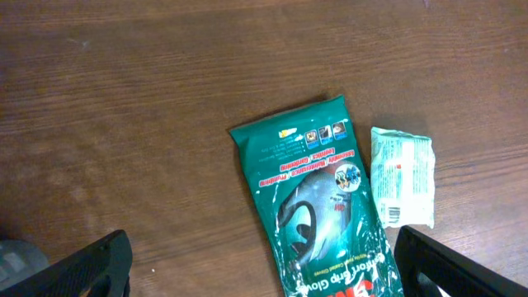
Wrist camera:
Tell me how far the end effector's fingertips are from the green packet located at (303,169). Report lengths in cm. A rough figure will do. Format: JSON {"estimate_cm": 21}
